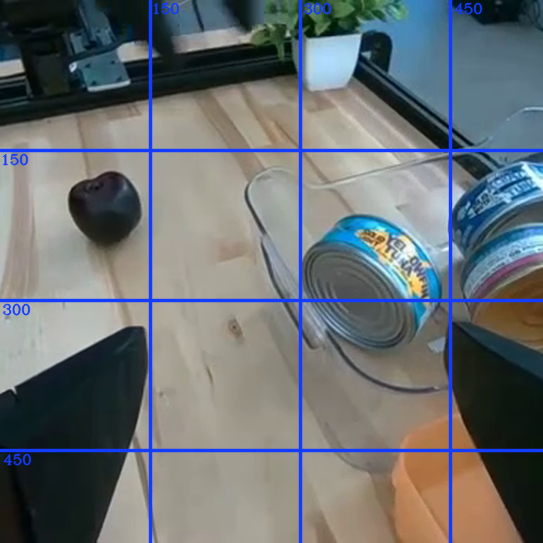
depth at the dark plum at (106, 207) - 0.381 meters
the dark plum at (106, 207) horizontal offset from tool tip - 0.132 meters to the left
